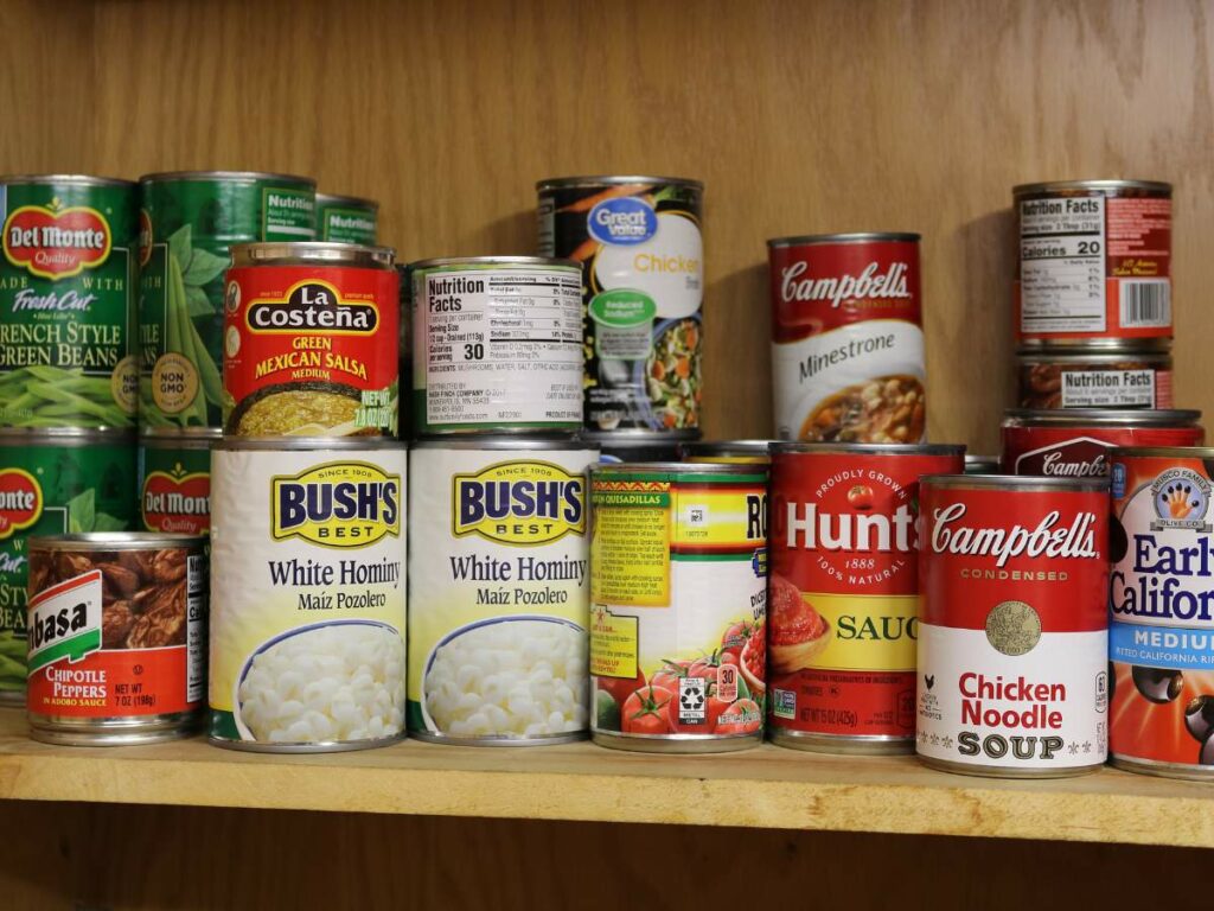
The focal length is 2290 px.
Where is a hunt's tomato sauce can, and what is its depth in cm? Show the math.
Location: (845, 594)
Edges: (836, 750), (855, 446)
Span in pixels = √((855 - 836)² + (750 - 446)²) = 305 px
Physical span ≈ 11.4 cm
Depth = focal length × physical span / span in pixels = 2290 × 11.4 / 305 = 85.6 cm
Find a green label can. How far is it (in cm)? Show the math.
Location: (197, 279)
Edges: (151, 432), (236, 173)
Span in pixels = √((236 - 151)² + (432 - 173)²) = 273 px
Physical span ≈ 11.0 cm
Depth = focal length × physical span / span in pixels = 2290 × 11.0 / 273 = 92.3 cm
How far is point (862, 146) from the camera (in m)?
1.02
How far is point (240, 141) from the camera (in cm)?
108.2
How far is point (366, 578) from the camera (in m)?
0.86
